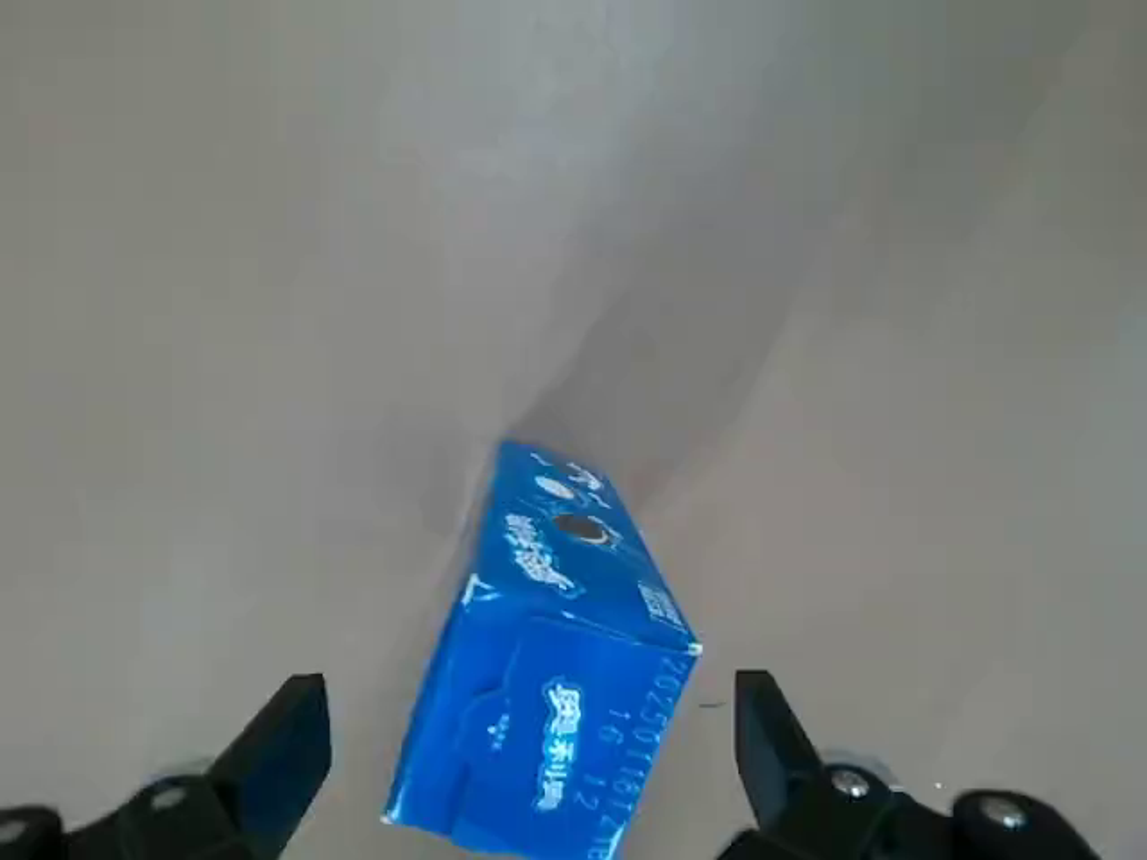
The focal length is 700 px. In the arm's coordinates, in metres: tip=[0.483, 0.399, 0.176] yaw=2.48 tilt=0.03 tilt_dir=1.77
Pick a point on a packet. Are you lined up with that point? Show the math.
Packet: at (556, 660)
Spot straight below the gripper: (538, 676)
Error right in the image ≈ 0.005 m
Error up in the image ≈ 0.009 m
Image right, in the arm's axes = (cos(yaw), sin(yaw)) = (cos(2.48), sin(2.48)) = (-0.789, 0.614)
Image up, in the arm's axes = (-sin(yaw), cos(yaw)) = (-0.614, -0.789)
Move = error right * image right + error up * image up = 0.005 * (-0.789, 0.614) + 0.009 * (-0.614, -0.789) = (-0.009, -0.004) m
New position = tip + move = (0.483, 0.399) + (-0.009, -0.004) = (0.474, 0.395) m
Distance to move = sqrt((-0.009)^2 + (-0.004)^2) = 0.010 m
Lined up (within 0.02 m)? 0.010 < 0.02, so yes
